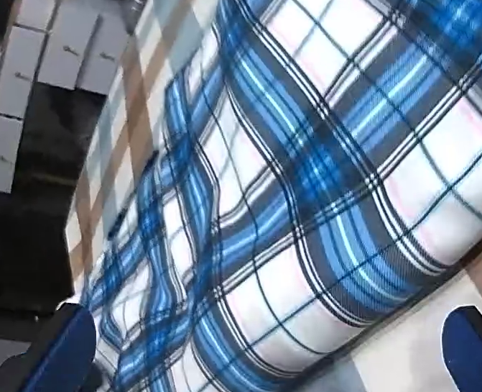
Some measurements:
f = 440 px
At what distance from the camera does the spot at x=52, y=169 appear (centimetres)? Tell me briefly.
The spot at x=52, y=169 is at a depth of 206.5cm.

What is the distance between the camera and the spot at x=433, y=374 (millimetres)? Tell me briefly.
The distance from the camera to the spot at x=433, y=374 is 139mm.

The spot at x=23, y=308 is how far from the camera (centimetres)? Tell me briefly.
The distance between the lens and the spot at x=23, y=308 is 246.7cm.

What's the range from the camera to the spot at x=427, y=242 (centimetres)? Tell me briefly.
The camera is separated from the spot at x=427, y=242 by 12.9cm.

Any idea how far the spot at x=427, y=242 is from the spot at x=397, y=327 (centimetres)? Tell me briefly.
The segment joining the spot at x=427, y=242 and the spot at x=397, y=327 has a length of 4.6cm.

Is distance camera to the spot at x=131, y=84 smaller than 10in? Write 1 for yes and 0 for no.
0

